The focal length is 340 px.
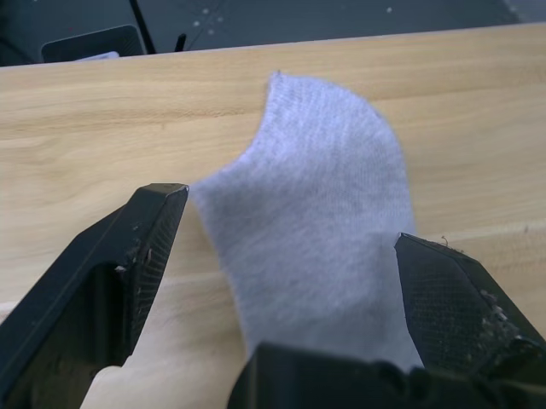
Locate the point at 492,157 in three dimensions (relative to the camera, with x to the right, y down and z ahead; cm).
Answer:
(9.6, -2.0, 14.3)

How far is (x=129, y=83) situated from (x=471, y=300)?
13.9 cm

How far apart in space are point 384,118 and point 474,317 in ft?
0.300

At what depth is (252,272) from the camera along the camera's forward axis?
4.34 inches

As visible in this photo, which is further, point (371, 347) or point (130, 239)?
point (371, 347)

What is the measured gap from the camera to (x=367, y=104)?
0.430 feet

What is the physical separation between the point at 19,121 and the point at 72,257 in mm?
104

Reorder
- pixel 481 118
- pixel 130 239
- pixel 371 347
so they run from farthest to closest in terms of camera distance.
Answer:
pixel 481 118 → pixel 371 347 → pixel 130 239

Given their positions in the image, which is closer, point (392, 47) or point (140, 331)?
point (140, 331)

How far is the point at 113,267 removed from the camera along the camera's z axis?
62 mm

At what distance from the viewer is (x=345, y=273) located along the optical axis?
110 millimetres

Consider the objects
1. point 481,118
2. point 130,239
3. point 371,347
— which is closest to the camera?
point 130,239

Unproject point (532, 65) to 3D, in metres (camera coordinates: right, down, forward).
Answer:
(0.121, -0.064, 0.152)

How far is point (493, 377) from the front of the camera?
0.065 m

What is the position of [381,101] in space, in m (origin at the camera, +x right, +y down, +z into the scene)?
(0.047, -0.044, 0.143)

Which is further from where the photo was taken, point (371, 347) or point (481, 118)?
point (481, 118)

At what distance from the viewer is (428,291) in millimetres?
85

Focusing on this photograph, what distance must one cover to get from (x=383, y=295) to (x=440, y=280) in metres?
0.029

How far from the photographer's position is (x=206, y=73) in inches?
5.44

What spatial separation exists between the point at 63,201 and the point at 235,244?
69mm

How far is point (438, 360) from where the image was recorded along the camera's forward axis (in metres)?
0.079

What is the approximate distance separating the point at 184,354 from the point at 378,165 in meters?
0.094

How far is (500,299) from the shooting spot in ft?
0.218
